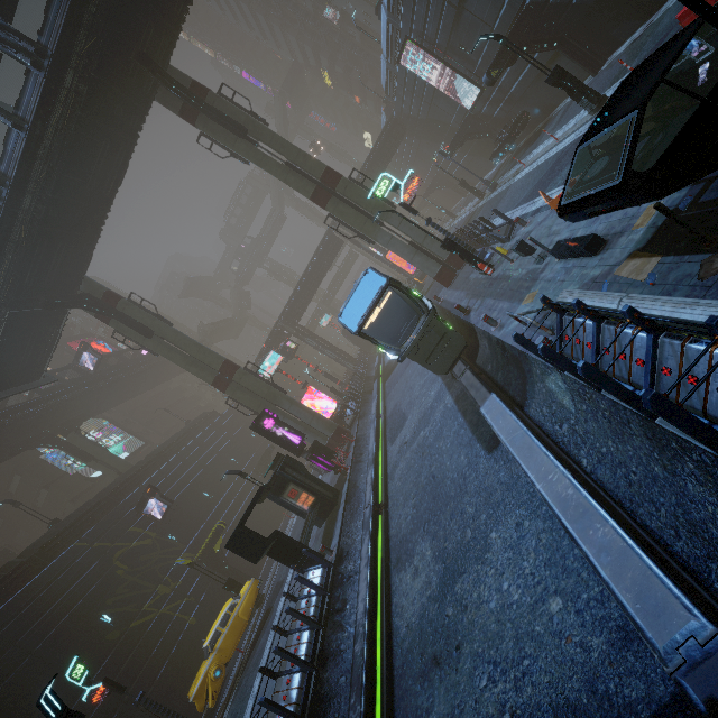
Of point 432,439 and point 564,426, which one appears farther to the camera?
point 432,439

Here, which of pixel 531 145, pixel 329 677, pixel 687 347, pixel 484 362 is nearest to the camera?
pixel 687 347

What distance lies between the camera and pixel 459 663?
6898 millimetres

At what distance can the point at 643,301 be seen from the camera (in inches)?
190

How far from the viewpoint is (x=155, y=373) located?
48312 millimetres

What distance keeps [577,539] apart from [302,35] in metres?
78.3

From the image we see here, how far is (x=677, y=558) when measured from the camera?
181 inches

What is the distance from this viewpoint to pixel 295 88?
71.8m

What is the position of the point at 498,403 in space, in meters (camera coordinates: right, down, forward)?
(3.71, 1.18, 9.55)

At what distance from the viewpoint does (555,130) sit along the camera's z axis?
1991 cm

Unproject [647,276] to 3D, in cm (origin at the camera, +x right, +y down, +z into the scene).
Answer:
(515, -147, 640)

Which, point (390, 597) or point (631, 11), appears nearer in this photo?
point (390, 597)

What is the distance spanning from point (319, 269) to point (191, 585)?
32789 mm

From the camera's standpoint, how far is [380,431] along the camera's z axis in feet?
72.2

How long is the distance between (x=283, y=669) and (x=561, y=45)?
28.8 meters

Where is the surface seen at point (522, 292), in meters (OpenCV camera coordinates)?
(5.15, -2.11, 11.34)

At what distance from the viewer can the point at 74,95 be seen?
16.5 metres

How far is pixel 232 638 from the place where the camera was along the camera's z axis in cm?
1703

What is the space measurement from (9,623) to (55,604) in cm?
187

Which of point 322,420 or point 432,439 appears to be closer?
point 432,439

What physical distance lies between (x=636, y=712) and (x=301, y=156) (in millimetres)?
24461

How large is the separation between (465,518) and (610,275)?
6676 mm

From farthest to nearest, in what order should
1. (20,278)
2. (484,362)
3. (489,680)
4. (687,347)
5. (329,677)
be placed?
1. (20,278)
2. (484,362)
3. (329,677)
4. (489,680)
5. (687,347)
